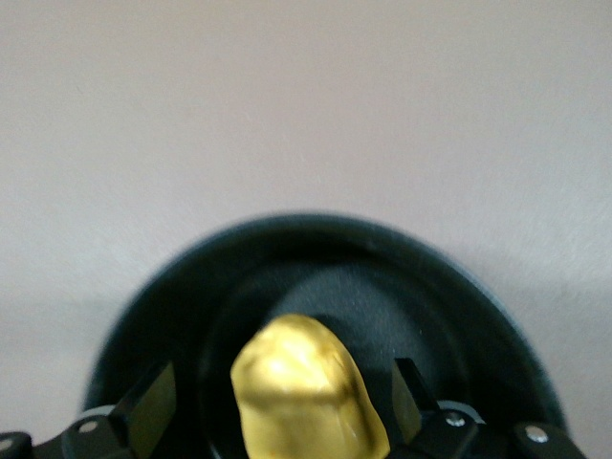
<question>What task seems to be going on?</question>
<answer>The gripper seems to be picking up the yellow object from the dark dish or placing it there.</answer>
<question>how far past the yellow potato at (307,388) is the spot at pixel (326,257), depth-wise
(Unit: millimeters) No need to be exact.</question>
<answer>55 mm</answer>
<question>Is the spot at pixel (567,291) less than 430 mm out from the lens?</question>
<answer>yep</answer>
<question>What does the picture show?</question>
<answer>It shows a gripper's two fingers on either side of a smooth yellow object in a dark round dish on a pale surface.</answer>
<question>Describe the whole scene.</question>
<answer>A round, dark bowl or pan sits on a plain, pale surface, with a shiny yellow lump inside it. The two black fingers of a gripper reach in from the bottom edge, one on each side of the yellow object. Nothing else is in view.</answer>
